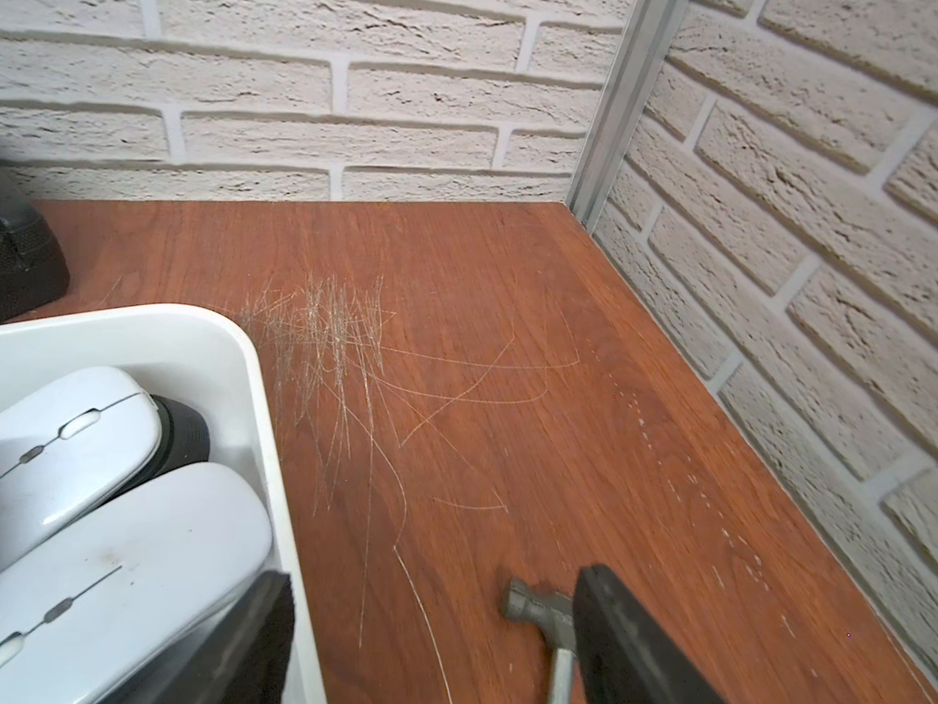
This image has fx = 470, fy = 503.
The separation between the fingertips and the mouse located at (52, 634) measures 6 in.
